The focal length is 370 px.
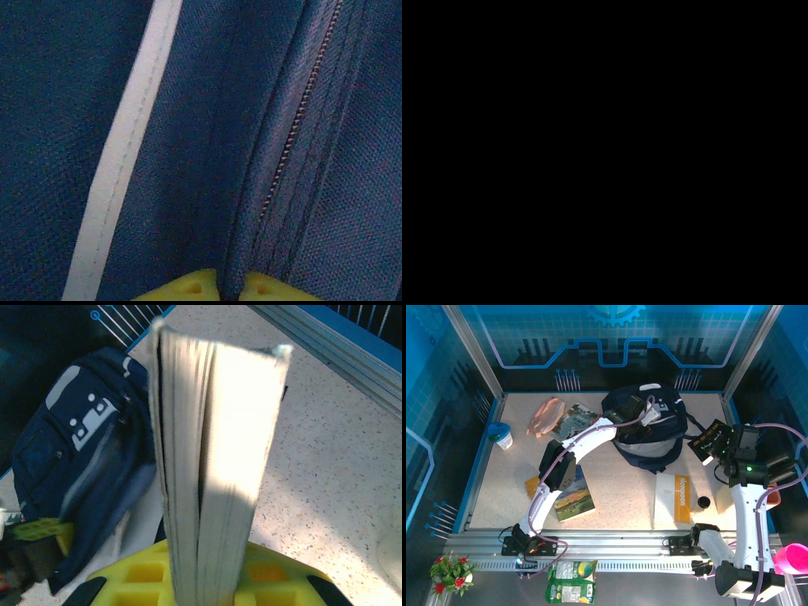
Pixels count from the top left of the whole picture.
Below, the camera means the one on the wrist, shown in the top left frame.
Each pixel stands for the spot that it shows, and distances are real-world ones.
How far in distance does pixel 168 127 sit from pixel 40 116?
0.157ft

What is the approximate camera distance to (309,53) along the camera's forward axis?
0.282 ft

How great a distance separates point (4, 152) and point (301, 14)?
0.356 feet

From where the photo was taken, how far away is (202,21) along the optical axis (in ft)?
0.42

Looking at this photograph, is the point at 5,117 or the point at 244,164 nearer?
the point at 244,164

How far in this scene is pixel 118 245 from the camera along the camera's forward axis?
0.382 feet

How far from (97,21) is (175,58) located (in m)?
0.04

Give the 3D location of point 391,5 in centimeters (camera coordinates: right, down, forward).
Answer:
(6.3, -4.8, 11.6)

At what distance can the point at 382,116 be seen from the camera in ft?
0.34

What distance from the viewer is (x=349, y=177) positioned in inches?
3.91

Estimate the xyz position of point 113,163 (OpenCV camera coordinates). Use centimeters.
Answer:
(-2.8, 0.4, 11.8)

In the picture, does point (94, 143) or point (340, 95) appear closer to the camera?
point (340, 95)

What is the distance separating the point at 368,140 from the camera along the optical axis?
0.331 ft

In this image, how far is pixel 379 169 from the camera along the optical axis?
10.0 centimetres

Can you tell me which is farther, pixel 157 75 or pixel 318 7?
pixel 157 75

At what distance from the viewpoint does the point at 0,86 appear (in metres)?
0.14

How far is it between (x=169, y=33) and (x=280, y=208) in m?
0.07

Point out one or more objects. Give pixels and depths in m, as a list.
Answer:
- navy fabric (374,140): 0.101 m
